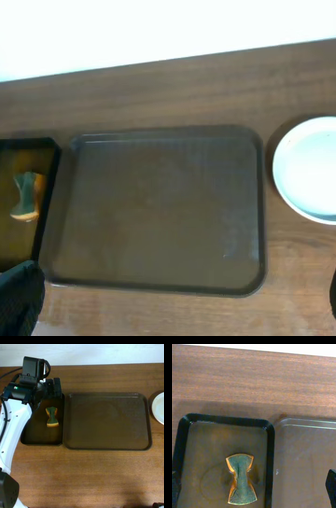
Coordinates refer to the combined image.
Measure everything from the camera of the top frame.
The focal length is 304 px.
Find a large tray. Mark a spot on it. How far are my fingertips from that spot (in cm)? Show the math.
Where the fingertips would meet: at (185, 277), depth ≈ 9.5 cm
Large tray: at (161, 210), depth ≈ 56.3 cm
Forward = object depth − fingertip depth = 56.3 − 9.5 = 46.8 cm
Right of the fingertips ≈ -4.6 cm
Down from the fingertips ≈ 4.6 cm
Distance = √(forward² + right² + down²) = √(46.8² + (-4.6)² + 4.6²) = 47.2 cm
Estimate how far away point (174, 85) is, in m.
0.669
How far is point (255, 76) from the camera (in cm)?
63.7
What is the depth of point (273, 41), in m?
0.647
